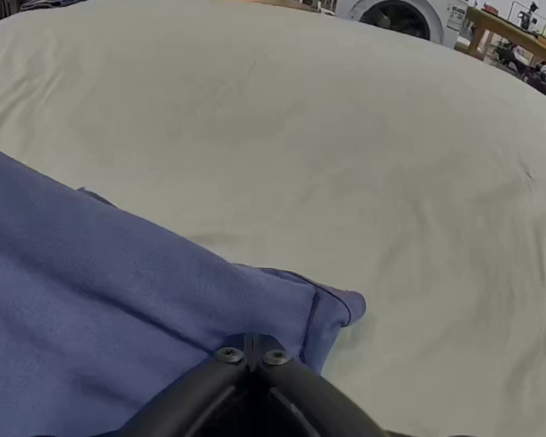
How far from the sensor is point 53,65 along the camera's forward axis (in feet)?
0.985

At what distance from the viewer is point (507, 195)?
232 millimetres

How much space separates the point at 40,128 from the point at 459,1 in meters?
1.536

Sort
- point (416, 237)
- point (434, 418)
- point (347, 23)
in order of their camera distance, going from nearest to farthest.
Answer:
1. point (434, 418)
2. point (416, 237)
3. point (347, 23)

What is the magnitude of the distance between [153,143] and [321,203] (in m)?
0.127

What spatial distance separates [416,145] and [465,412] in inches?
8.68

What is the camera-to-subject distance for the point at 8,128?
20.1 centimetres

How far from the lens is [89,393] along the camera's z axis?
85mm

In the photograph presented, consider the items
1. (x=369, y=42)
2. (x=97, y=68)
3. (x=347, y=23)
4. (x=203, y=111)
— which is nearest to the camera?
(x=203, y=111)

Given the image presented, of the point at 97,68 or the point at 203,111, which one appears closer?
the point at 203,111

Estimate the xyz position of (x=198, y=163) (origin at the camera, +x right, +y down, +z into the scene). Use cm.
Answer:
(-4.9, -3.7, 19.8)

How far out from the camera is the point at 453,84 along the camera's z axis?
44.3 cm

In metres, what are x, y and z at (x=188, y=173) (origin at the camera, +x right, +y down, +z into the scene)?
(-0.054, -0.029, 0.189)

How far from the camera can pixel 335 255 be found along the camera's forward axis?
164 millimetres

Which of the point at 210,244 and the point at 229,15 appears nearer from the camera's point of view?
the point at 210,244

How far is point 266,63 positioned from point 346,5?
112.8 centimetres

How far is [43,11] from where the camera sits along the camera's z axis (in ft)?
1.938

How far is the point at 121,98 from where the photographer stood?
249 millimetres

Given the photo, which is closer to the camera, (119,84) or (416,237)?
(416,237)

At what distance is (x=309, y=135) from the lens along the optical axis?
0.239 m

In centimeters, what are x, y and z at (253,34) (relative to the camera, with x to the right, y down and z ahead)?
(-2.9, -30.5, 44.7)

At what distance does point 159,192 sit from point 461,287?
192 millimetres

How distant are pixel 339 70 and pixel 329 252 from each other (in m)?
0.304
